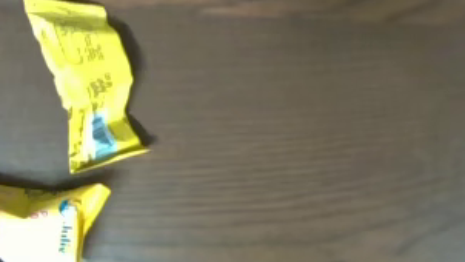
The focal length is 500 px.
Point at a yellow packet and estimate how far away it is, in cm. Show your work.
Location: (83, 51)
Edge pixels: (67, 1), (111, 160)
Size in pixels = √((111 - 67)² + (160 - 1)²) = 165 px
True size ≈ 10.5 cm
Distance = focal length · true size / size in pixels = 500 · 10.5 / 165 = 31.8 cm
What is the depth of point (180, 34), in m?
0.351
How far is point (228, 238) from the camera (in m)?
0.354
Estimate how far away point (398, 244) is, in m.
0.381
